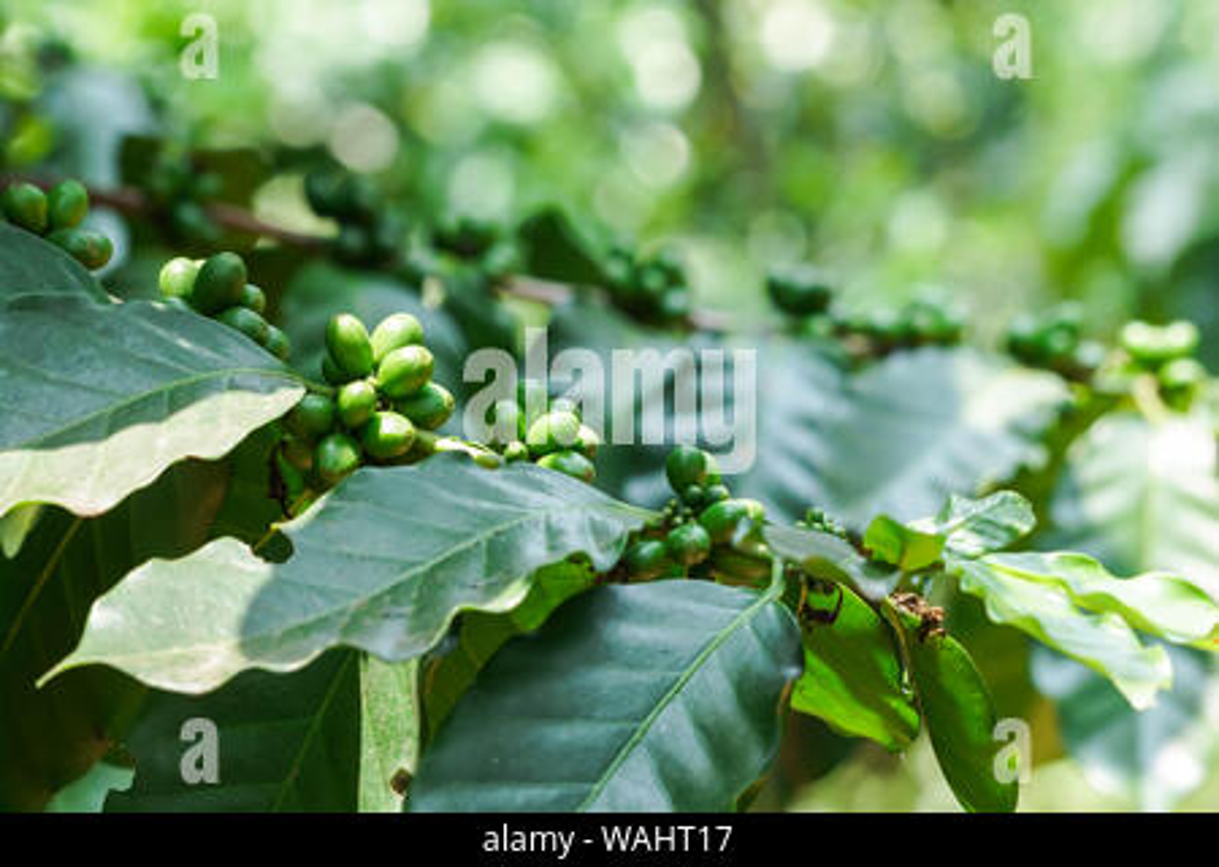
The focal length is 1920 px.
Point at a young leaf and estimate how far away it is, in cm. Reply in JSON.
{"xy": [356, 575], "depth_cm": 36.4}
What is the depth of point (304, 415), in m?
0.395
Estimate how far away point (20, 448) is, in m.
0.375
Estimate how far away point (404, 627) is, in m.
0.359
